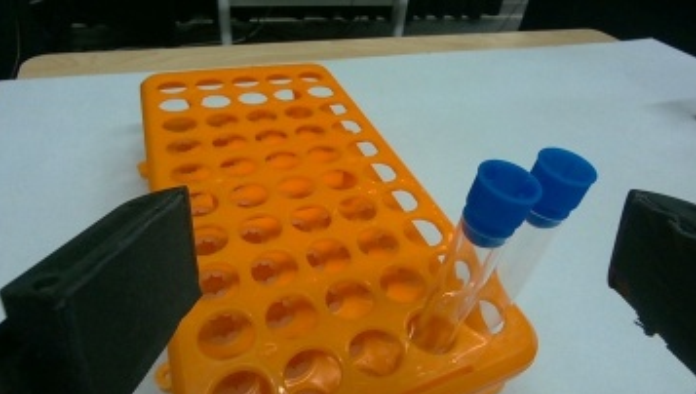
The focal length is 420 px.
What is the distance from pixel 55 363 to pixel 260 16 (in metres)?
2.231

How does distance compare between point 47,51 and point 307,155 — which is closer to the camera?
point 307,155

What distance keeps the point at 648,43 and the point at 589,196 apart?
0.455m

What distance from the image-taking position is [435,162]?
31.6 centimetres

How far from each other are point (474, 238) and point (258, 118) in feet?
0.584

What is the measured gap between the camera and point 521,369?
150 mm

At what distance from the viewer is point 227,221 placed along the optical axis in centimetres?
18.3

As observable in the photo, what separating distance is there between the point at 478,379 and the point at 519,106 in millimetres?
320

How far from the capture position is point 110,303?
6.3 centimetres

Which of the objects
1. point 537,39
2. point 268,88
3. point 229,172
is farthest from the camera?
point 537,39

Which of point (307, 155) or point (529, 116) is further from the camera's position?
point (529, 116)

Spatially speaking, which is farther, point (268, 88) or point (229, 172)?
point (268, 88)

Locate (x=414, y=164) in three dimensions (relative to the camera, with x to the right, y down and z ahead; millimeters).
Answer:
(49, -24, 311)

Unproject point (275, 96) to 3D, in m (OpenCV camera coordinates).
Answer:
(-0.046, -0.064, 0.272)

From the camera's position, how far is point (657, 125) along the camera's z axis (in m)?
0.401

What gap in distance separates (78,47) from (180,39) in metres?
0.379

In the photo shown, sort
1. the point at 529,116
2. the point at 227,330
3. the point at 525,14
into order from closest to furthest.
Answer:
the point at 227,330
the point at 529,116
the point at 525,14

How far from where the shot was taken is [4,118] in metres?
0.304

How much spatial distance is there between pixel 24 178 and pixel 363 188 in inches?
8.23

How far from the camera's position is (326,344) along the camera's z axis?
14.5 centimetres

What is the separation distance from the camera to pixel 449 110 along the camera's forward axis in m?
0.379

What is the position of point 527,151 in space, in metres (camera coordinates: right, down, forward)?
(0.147, -0.038, 0.342)

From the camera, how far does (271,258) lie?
0.567ft
